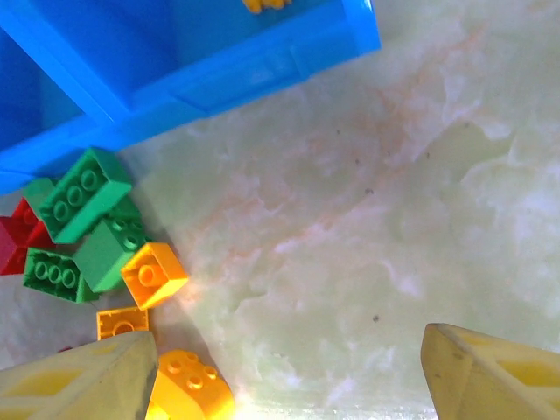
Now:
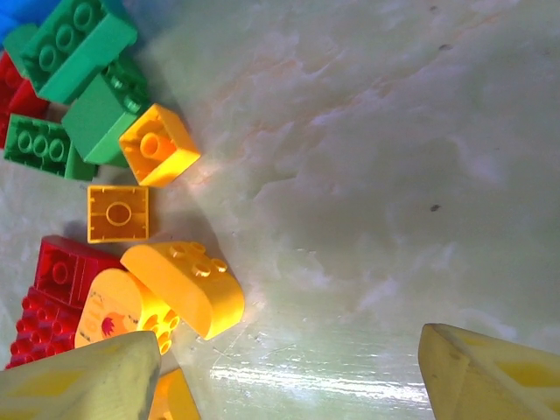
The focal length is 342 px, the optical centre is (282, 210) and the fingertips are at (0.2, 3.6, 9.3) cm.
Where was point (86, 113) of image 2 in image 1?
[93, 252]
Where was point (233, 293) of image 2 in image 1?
[223, 397]
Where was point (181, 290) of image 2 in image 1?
[179, 404]
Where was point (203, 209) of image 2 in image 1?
[194, 322]
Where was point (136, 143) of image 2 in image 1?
[135, 272]
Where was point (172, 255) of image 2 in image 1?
[170, 370]
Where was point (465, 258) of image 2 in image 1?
[403, 359]
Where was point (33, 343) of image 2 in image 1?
out of view
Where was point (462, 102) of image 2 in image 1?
[386, 234]
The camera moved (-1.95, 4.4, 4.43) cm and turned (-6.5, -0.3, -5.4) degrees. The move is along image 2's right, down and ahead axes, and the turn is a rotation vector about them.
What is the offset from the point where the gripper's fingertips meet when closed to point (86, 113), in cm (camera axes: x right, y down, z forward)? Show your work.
In image 1: (93, 252)
Lens distortion: small
With the camera's turn undone = (93, 252) rotated by (6.5, 0.3, 5.4) degrees = (95, 195)
Parallax in y = 195 − 113 = 82 px
Pixels from centre = 195 − 210 = -15 px
Depth = (focal length × move down − pixels from centre × move ahead) / parallax = (342 × 4.4 − (-15) × 4.43) / 82 = (1504.8 − (-66.45)) / 82 = 1571.25 / 82 = 19.2 cm
Right of the camera ≈ -11.2 cm
Down from the camera ≈ -5.5 cm
From the fingertips = (right, down, depth) − fingertips = (-11.2, -5.5, 19.2) − (0.2, 3.6, 9.3) = (-11.4, -9.1, 9.9) cm
Between the fingers? no
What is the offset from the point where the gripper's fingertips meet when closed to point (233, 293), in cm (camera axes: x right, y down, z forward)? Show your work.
In image 1: (223, 397)
Lens distortion: small
With the camera's turn undone = (223, 397) rotated by (6.5, 0.3, 5.4) degrees = (213, 343)
Parallax in y = 343 − 293 = 50 px
Pixels from centre = 343 − 210 = 133 px
Depth = (focal length × move down − pixels from centre × move ahead) / parallax = (342 × 4.4 − 133 × 4.43) / 50 = (1504.8 − 589.19) / 50 = 915.61 / 50 = 18.3 cm
Right of the camera = (x − centre x) × depth / focal length = (233 − 282) × 18.3 / 342 = -2.6 cm
Down from the camera = (y − centre y) × depth / focal length = (293 − 210) × 18.3 / 342 = 4.4 cm
From the fingertips = (right, down, depth) − fingertips = (-2.6, 4.4, 18.3) − (0.2, 3.6, 9.3) = (-2.8, 0.8, 9.0) cm
Between the fingers? no
